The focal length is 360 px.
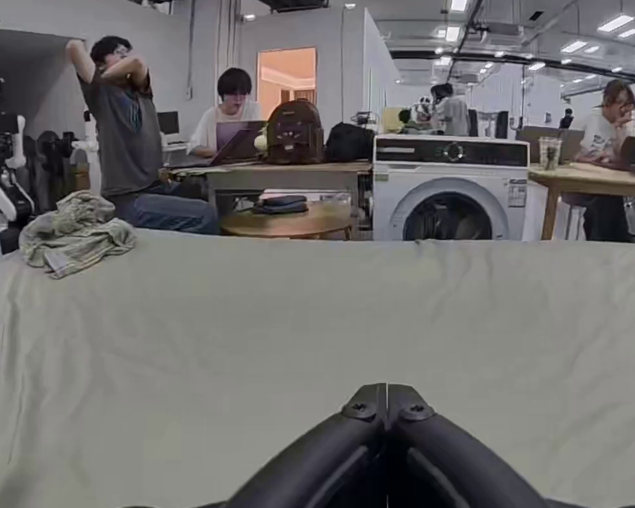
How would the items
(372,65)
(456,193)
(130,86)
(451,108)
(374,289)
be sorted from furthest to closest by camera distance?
1. (372,65)
2. (451,108)
3. (130,86)
4. (456,193)
5. (374,289)

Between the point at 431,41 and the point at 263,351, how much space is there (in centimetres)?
843.6

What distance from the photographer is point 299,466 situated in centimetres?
6.6

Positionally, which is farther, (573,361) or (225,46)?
(225,46)

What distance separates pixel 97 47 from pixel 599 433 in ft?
7.067

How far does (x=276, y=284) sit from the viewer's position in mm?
719

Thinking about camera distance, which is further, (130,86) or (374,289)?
(130,86)

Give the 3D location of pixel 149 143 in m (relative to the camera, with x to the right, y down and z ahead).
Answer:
(-0.840, -0.516, 1.631)

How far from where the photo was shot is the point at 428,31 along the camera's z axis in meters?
6.817

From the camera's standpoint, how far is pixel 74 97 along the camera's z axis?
4.023m

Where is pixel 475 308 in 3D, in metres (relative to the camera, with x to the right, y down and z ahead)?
(0.260, 0.094, 0.564)

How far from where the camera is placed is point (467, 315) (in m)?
0.548

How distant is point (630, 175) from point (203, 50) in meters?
6.265

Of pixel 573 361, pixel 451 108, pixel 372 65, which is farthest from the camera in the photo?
pixel 372 65

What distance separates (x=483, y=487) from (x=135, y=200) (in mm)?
1779

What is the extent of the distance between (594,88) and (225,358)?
29.219 feet

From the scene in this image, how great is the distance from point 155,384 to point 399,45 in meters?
8.564

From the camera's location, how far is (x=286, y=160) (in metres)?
1.445

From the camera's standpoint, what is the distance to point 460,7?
5421 millimetres

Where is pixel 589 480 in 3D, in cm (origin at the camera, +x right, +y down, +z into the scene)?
(23.2, 21.5, 22.5)

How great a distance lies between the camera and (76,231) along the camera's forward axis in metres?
0.921

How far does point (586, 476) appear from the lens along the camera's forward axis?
0.231 meters
